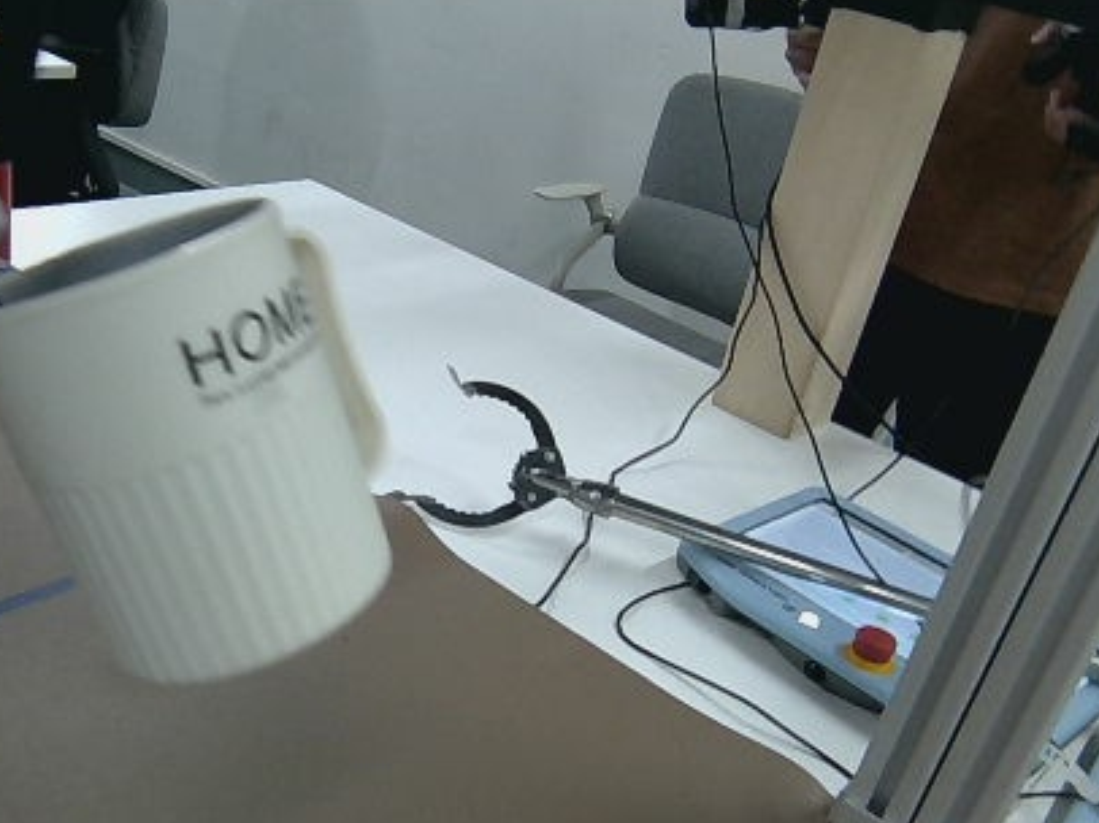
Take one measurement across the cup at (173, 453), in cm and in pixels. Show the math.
Actual size ≈ 9.8 cm
Edges: (47, 516), (355, 364)
Size in the image = √((355 − 47)² + (516 − 364)²) = 343 px
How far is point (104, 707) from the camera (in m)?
0.593
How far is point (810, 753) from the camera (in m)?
0.825
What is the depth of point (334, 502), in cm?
35.4
